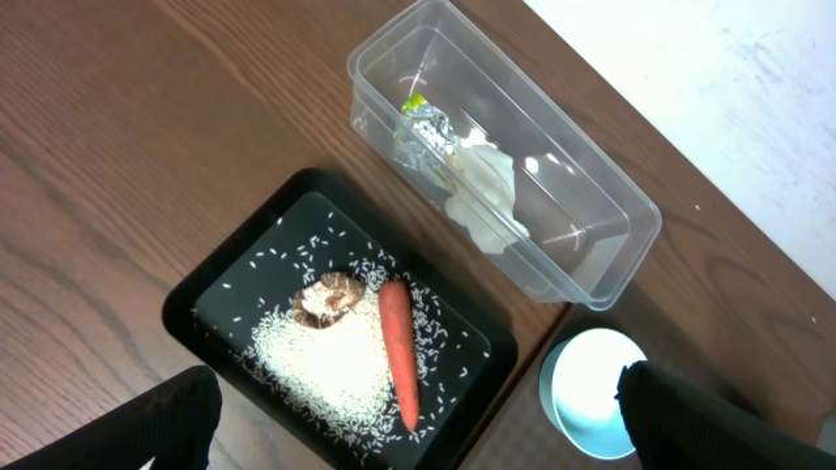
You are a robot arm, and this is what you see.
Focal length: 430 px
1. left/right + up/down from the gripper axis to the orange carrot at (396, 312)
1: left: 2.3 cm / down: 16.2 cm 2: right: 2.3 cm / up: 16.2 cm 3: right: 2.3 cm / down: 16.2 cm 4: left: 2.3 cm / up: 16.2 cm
1: left: 2.3 cm / down: 16.2 cm
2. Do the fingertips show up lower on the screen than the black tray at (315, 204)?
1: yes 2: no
1: yes
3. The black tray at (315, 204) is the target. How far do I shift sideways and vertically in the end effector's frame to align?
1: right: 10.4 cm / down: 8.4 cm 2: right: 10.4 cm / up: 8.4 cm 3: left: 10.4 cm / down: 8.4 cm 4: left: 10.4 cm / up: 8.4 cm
3: left: 10.4 cm / down: 8.4 cm
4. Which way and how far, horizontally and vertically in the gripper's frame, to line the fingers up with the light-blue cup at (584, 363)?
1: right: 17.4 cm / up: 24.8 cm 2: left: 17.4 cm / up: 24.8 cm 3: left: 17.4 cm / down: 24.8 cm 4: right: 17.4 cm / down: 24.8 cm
4: right: 17.4 cm / down: 24.8 cm
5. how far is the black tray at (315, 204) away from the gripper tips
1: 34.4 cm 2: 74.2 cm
1: 34.4 cm
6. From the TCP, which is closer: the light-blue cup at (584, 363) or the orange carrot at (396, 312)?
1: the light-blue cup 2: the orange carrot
2: the orange carrot
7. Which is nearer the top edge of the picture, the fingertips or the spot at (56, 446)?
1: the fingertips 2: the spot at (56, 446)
1: the fingertips
